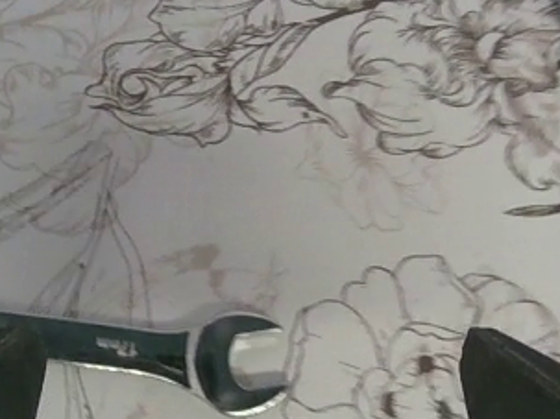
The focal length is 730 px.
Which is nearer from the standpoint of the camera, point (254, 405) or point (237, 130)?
point (254, 405)

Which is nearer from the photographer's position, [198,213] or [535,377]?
[535,377]

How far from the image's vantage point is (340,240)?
260 mm

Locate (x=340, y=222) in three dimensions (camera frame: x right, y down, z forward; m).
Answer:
(0.022, 0.005, 0.262)

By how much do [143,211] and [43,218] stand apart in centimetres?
3.4

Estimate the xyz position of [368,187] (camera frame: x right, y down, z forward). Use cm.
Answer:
(3.2, -0.8, 26.7)

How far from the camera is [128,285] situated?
0.803ft

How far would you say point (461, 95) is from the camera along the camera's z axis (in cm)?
28.2

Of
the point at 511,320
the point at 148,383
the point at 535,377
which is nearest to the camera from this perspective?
the point at 535,377

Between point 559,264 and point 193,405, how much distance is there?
0.472ft

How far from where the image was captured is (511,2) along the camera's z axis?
29.5cm

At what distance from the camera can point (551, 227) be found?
0.899 ft

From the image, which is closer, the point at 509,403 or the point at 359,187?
the point at 509,403

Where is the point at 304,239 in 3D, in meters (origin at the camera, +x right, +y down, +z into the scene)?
(0.008, 0.011, 0.258)

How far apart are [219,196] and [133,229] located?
3.2cm

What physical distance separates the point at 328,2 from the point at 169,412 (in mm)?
163

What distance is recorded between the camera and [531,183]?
27.7cm

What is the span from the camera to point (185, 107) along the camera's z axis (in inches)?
10.38

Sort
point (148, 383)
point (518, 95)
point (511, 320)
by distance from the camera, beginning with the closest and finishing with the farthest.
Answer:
point (148, 383)
point (511, 320)
point (518, 95)

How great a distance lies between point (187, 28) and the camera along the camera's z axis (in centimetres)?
27.1

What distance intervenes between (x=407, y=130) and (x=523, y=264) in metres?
0.07

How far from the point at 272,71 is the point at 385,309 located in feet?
0.32

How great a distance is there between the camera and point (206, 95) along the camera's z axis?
10.47 inches
